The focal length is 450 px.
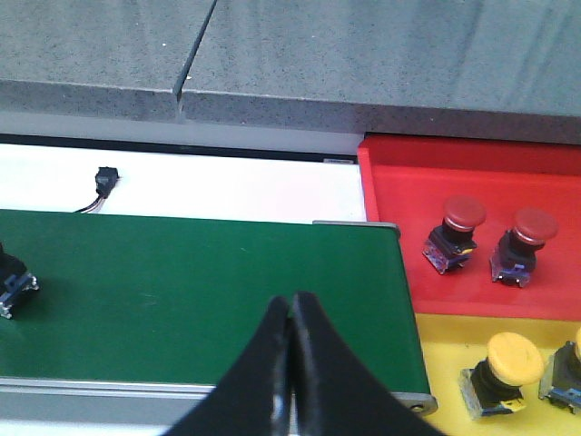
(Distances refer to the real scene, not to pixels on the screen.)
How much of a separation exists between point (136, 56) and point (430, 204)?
395 mm

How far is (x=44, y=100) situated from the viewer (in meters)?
0.512

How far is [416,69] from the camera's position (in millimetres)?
562

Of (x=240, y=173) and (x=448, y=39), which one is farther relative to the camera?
(x=448, y=39)

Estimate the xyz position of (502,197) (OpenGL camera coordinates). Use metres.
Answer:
(0.256, 0.012, -0.536)

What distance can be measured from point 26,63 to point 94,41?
0.087 m

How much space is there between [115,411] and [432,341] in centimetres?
26.4

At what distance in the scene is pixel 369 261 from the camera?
0.375 m

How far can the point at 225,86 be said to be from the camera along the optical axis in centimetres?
50.9

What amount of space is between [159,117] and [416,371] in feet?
1.265

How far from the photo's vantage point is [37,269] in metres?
0.351

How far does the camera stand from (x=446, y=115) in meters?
0.507

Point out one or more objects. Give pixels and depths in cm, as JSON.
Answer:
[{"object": "yellow tray", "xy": [445, 362], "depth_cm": 38.6}, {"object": "red tray", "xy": [472, 272], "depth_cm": 45.3}]

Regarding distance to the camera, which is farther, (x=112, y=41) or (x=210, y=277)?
(x=112, y=41)

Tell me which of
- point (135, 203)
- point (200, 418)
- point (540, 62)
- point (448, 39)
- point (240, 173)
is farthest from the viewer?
point (448, 39)

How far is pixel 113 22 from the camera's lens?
2.013 feet

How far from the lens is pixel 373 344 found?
12.65 inches

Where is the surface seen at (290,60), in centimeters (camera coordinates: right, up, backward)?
(0.3, 18.5, -56.4)
